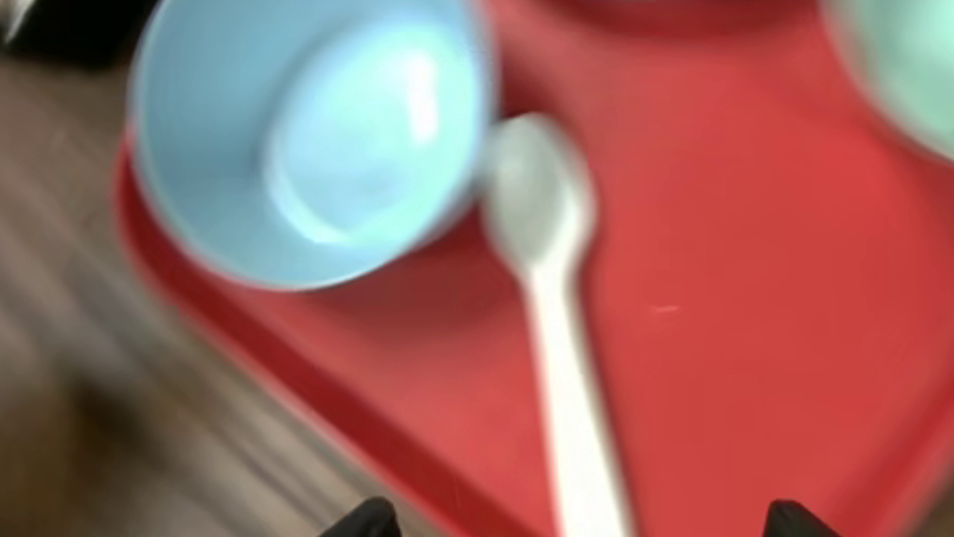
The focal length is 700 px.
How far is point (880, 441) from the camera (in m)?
0.222
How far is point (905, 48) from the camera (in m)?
0.223
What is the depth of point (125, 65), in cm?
28.0
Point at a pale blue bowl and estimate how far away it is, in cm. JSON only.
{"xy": [315, 67], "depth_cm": 25.9}
